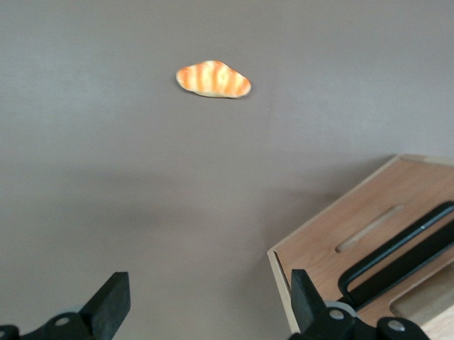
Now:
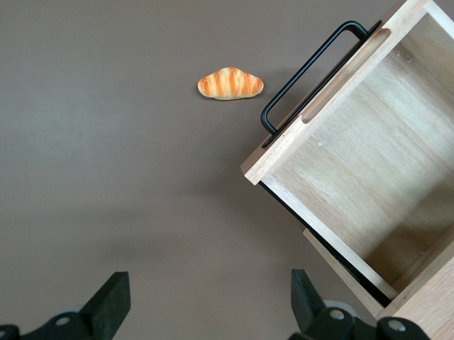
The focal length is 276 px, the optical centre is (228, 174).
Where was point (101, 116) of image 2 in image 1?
[66, 91]
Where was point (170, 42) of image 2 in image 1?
[155, 21]
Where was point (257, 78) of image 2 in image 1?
[244, 79]
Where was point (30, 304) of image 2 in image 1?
out of view
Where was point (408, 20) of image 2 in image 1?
moved
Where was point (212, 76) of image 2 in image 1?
[194, 68]
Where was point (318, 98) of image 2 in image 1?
moved
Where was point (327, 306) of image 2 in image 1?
on the gripper
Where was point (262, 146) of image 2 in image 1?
moved
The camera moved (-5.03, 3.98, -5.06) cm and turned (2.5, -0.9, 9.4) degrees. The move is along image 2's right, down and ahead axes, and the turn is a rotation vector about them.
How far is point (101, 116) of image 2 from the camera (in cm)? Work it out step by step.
Same point in image 1: (66, 91)
Lens distortion: small
Corrected for the turn = (66, 91) rotated by (-2.5, 0.9, -9.4) degrees = (63, 131)
Shift in x = 63 - 101 = -38 px
Pixels from centre = 63 - 228 = -165 px
Depth = (focal length * move right - pixels from centre * move ahead) / shift = (276 * (-5.03) - (-165) * (-5.06)) / (-38) = (-1388.28 - 834.9) / (-38) = -2223.18 / (-38) = 58.5 cm
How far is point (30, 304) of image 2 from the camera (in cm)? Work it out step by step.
Same point in image 1: out of view, so can't triangulate
Depth by eye ~ 63.5 cm
